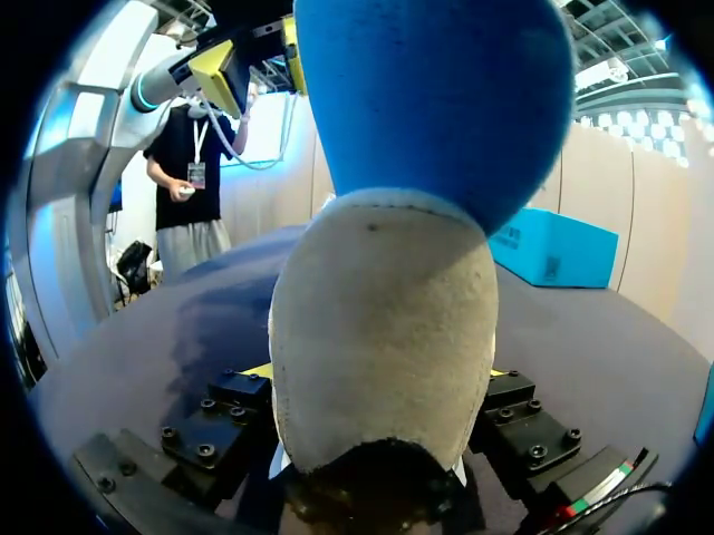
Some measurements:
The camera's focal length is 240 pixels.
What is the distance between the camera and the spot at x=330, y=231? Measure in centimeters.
5.6 cm
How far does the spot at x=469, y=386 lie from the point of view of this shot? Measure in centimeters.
5.5 cm
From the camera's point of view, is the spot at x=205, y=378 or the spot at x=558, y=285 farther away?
the spot at x=558, y=285
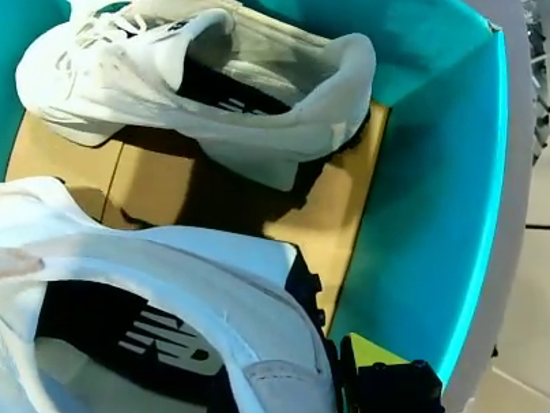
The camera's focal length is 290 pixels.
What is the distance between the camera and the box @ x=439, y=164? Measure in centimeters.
14.6 cm
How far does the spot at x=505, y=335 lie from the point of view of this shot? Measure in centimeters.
92.5 cm
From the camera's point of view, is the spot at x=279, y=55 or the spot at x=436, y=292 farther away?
the spot at x=279, y=55
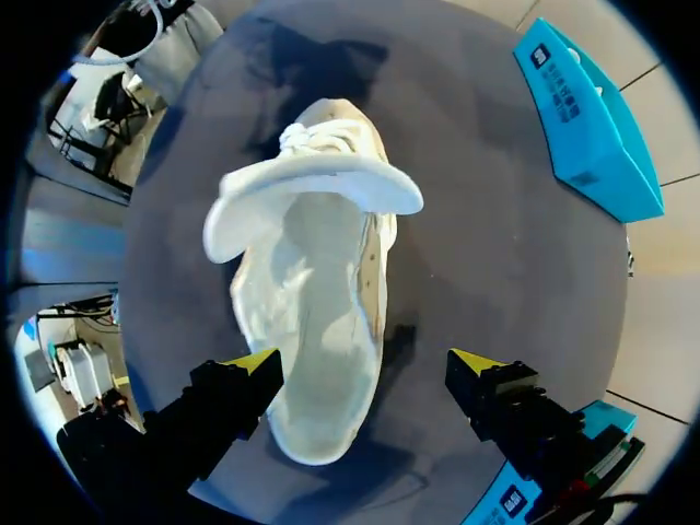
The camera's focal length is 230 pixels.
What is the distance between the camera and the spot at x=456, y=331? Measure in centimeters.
22.4 cm
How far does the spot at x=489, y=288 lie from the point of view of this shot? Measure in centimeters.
22.8 cm
